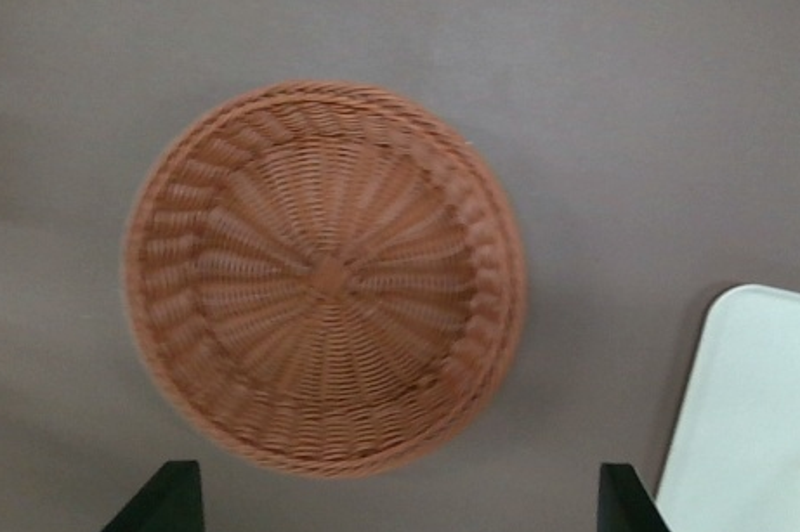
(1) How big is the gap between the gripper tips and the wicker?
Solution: around 0.374 metres
